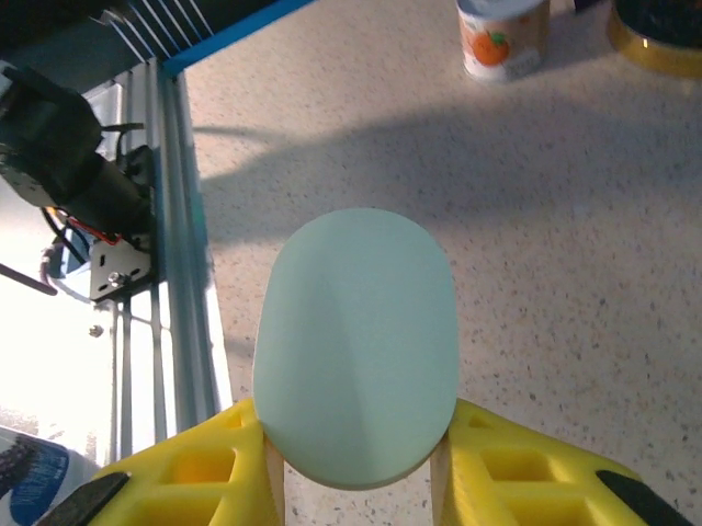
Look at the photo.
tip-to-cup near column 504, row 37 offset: Right: 12.1 centimeters, then up: 8.7 centimeters, then forward: 32.8 centimeters
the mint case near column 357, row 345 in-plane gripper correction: Left: 0.1 centimeters, then up: 2.3 centimeters
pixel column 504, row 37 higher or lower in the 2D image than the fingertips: Higher
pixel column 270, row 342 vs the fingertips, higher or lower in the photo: Higher
